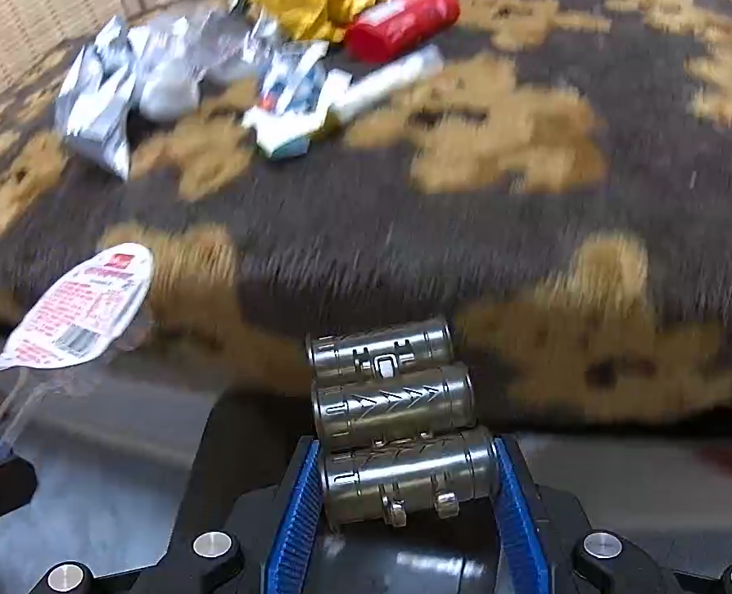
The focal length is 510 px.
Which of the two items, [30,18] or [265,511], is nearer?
[265,511]

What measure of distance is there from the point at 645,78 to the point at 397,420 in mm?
227

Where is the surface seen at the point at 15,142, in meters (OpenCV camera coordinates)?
(-0.322, -0.145, 0.365)

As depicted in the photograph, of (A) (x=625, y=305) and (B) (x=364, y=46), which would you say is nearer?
(A) (x=625, y=305)

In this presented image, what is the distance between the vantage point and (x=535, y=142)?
194 mm

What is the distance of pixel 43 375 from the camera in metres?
0.146

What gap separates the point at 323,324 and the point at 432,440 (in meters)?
0.092

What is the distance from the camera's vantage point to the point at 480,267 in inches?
6.41

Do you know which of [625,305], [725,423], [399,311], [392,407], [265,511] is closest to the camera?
[265,511]

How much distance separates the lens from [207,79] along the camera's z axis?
31.7 centimetres

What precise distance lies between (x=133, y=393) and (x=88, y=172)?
0.214 metres

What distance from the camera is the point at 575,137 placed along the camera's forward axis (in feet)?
0.632

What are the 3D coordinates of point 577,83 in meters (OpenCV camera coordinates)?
(0.105, -0.111, 0.224)

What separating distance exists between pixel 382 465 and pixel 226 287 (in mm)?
114

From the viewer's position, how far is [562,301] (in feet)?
0.515

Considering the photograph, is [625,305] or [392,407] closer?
[392,407]

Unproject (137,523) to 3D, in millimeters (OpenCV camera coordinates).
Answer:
(-284, 269, 524)

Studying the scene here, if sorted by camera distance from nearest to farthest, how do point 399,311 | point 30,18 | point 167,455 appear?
point 399,311
point 167,455
point 30,18

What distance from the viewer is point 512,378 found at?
0.652 feet

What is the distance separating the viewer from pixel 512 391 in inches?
8.18

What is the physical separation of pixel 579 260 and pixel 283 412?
0.704 feet

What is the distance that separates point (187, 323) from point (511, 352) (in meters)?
0.143

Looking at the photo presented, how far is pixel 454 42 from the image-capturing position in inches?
11.02
